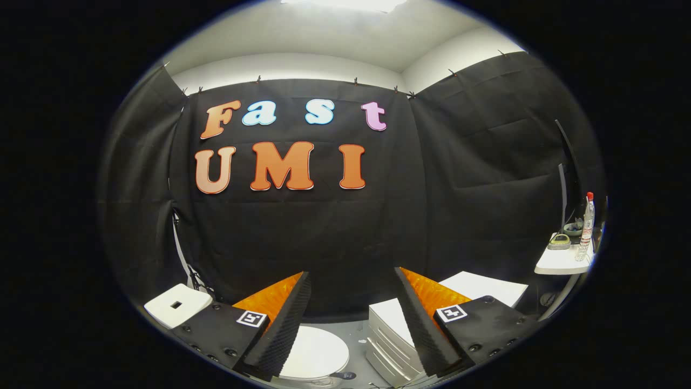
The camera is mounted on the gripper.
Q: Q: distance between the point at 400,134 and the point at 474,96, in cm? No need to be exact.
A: 81 centimeters
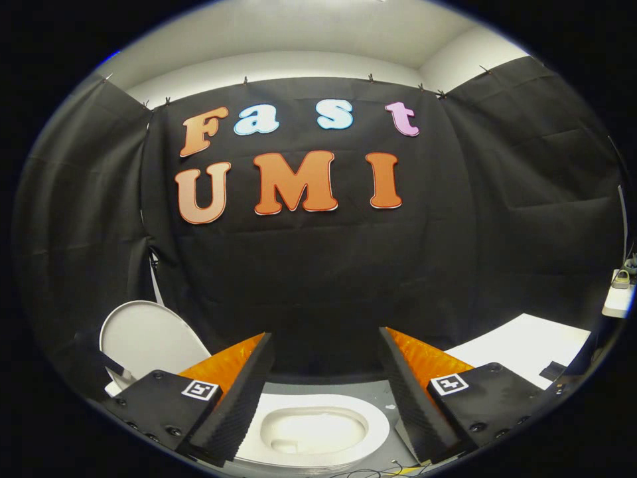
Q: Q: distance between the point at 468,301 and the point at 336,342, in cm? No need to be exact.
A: 91 centimeters
